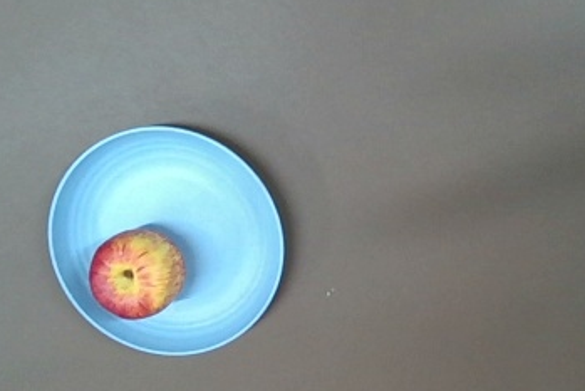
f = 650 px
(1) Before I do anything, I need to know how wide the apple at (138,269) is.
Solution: It's about 7.5 centimeters across.
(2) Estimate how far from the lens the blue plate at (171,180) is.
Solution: The blue plate at (171,180) sits about 54.9 centimeters away.
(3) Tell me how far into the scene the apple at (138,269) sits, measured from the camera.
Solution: Somewhere near 51.3 centimeters.
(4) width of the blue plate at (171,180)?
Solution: Around 19.9 centimeters across.
